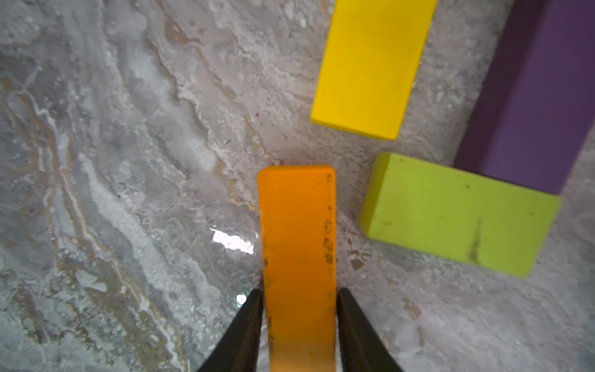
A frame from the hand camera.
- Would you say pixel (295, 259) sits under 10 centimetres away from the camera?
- yes
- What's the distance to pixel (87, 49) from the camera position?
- about 8.4 centimetres
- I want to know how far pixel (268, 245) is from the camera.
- about 7.9 centimetres
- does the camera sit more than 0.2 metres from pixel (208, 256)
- no
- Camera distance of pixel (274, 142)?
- about 8.7 centimetres
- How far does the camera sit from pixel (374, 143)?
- about 8.5 centimetres
